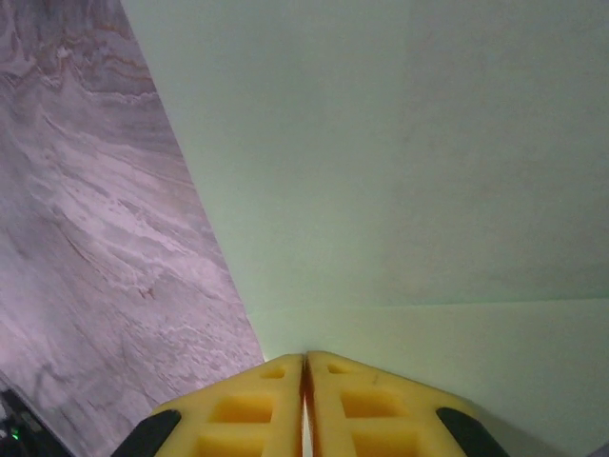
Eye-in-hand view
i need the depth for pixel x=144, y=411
approx. 17.6 cm
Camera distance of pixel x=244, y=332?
approx. 10.8 cm
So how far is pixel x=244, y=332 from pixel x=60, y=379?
approx. 23.3 cm
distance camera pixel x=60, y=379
approx. 26.2 cm
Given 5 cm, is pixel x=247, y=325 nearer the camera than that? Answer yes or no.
no
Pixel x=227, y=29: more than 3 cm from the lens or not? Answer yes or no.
yes
